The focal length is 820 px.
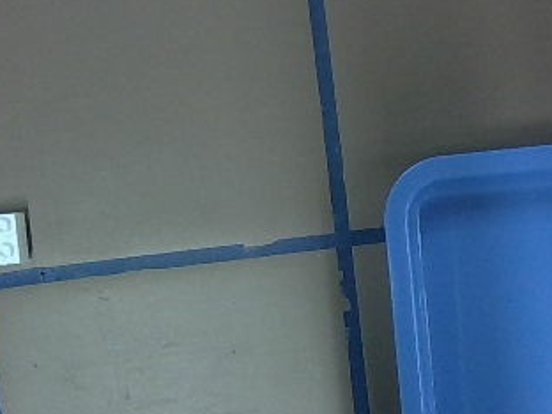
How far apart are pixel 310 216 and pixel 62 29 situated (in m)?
0.20

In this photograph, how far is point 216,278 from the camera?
0.53 metres

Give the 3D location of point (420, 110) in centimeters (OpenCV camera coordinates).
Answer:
(9.2, -6.1, 52.8)

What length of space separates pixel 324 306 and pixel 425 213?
0.290 ft

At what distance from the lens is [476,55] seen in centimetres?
52.7

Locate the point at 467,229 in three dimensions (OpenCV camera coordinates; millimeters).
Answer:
(123, 14, 527)

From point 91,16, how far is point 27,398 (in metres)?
0.25

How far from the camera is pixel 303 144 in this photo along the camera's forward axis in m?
0.53

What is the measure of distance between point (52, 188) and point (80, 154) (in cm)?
2.9

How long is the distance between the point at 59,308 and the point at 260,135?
17.3 cm

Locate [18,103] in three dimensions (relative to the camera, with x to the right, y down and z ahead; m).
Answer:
(-0.165, -0.066, 0.531)

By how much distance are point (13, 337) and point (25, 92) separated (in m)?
0.16

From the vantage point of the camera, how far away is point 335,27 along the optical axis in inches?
20.80

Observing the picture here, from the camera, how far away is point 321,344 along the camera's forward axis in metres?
0.53

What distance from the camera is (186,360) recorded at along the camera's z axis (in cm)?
53.1

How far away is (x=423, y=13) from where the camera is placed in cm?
52.7

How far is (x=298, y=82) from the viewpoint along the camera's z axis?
0.53 meters

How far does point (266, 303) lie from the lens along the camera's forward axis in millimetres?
530
